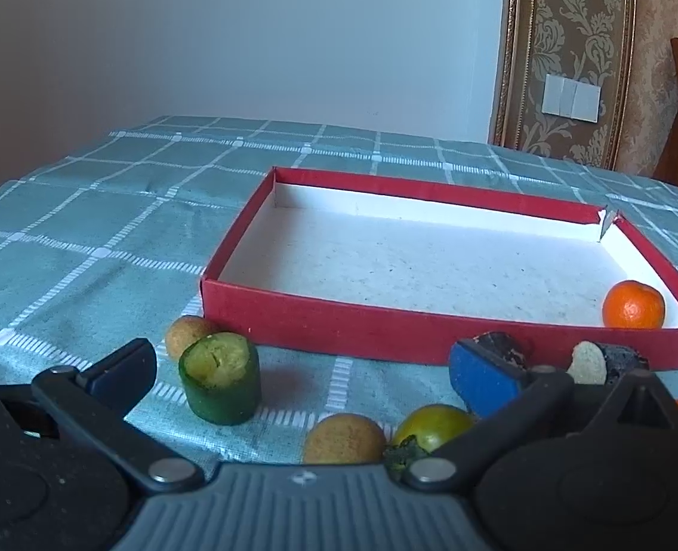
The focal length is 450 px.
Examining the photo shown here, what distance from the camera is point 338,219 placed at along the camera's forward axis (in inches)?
14.13

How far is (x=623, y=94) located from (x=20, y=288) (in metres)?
1.226

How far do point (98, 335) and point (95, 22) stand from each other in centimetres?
82.6

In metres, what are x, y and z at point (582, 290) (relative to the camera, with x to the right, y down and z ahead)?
(0.184, 0.015, 0.300)

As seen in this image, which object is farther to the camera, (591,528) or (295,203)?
(295,203)

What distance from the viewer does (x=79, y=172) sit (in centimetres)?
42.5

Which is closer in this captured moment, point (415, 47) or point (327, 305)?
point (327, 305)

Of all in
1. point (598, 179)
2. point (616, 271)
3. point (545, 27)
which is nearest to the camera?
point (616, 271)

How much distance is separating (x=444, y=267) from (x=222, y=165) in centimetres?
28.9

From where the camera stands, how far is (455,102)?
886 millimetres

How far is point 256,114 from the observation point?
0.865m

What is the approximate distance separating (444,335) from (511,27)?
830 millimetres

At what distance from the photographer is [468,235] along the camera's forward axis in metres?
0.358

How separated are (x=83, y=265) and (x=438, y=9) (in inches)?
33.03

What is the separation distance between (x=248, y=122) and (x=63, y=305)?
0.536 metres

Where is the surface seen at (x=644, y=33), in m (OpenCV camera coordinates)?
(0.858, -0.625, 0.865)

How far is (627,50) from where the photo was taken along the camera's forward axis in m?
0.833

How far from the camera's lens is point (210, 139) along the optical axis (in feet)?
1.843

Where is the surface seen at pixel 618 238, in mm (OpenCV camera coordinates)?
(258, -28, 350)

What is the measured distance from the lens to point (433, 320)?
0.656 ft

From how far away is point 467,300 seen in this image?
27.6cm

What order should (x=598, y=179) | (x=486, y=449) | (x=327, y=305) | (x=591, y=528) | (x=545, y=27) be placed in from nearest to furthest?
(x=591, y=528), (x=486, y=449), (x=327, y=305), (x=598, y=179), (x=545, y=27)

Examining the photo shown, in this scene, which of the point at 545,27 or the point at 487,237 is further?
the point at 545,27
